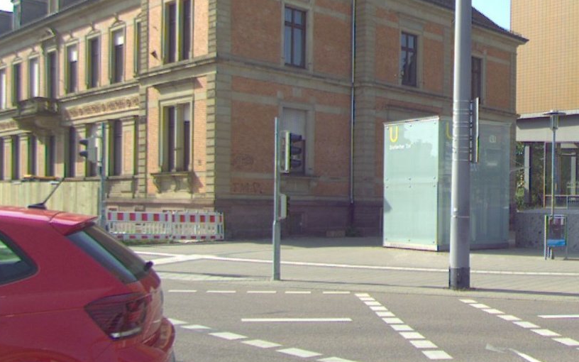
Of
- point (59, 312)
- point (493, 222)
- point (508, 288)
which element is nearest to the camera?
point (59, 312)

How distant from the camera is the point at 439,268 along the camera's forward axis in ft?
55.5

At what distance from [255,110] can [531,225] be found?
1151 cm

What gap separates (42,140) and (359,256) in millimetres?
27562

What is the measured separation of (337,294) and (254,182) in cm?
1549

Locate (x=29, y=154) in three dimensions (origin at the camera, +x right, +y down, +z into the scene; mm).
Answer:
(-14719, -1399, 44530)

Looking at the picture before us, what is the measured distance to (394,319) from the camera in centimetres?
977

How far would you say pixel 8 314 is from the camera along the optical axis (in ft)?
12.4

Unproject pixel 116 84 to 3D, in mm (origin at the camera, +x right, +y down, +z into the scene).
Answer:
(-7928, -4359, 35551)

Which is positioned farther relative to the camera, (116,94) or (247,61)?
(116,94)

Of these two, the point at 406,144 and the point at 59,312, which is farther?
the point at 406,144

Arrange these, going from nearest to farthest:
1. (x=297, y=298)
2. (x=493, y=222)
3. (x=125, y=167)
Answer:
(x=297, y=298), (x=493, y=222), (x=125, y=167)

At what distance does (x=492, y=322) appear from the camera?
9408 millimetres

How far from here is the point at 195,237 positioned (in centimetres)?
2639

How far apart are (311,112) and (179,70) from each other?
5.40 meters

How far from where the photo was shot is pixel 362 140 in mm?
30977

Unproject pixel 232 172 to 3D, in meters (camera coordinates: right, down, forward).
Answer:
(-2.06, -0.28, 27.67)

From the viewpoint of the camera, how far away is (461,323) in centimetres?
936

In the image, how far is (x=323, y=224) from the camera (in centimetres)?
3026

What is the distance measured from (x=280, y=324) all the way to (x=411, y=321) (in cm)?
181

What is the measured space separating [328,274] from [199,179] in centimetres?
1271

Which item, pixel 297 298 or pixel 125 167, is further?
pixel 125 167

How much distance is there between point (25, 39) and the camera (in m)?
44.8
